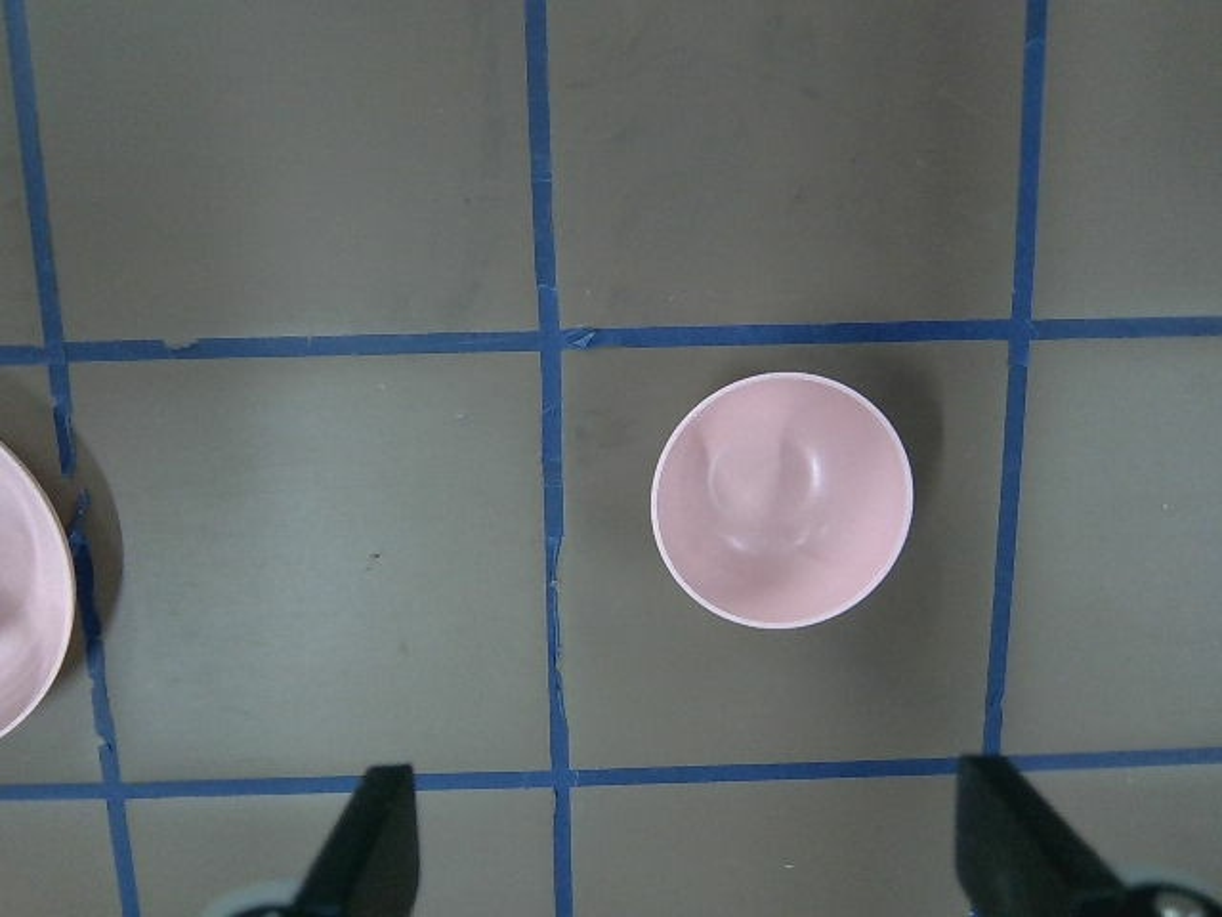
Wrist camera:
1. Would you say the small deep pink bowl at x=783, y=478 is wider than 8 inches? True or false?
false
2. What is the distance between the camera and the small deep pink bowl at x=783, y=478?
17.7 inches
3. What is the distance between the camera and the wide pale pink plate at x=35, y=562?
17.6 inches
